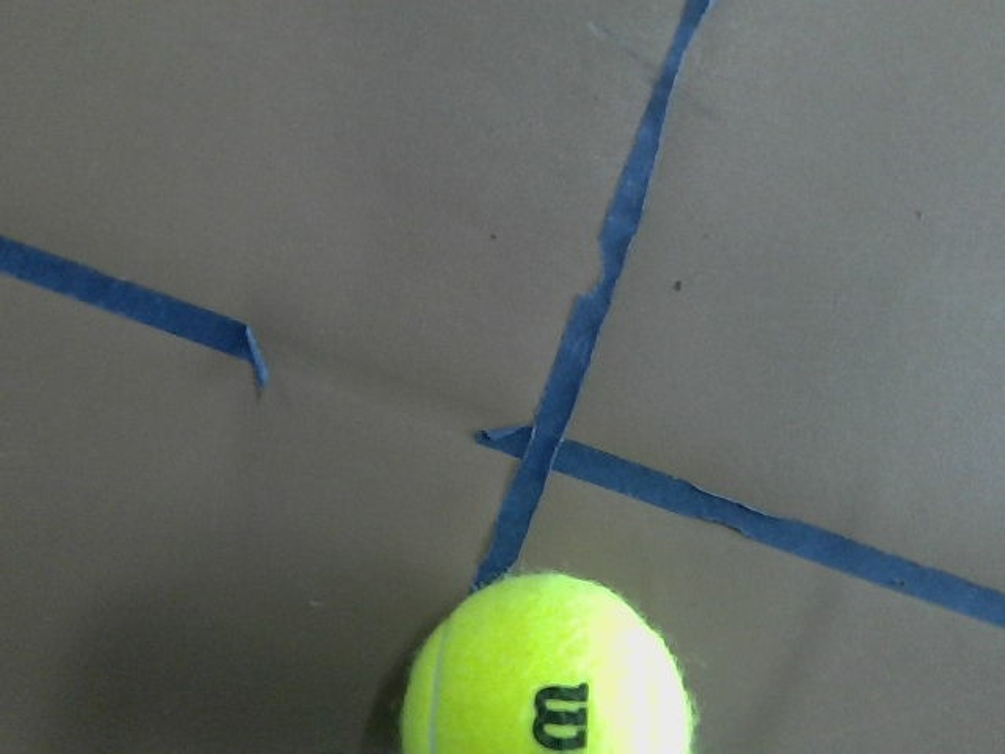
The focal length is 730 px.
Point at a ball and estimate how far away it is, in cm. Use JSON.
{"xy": [542, 666], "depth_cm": 15.5}
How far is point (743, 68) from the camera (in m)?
0.210
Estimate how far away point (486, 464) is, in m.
0.210
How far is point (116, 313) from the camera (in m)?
0.206
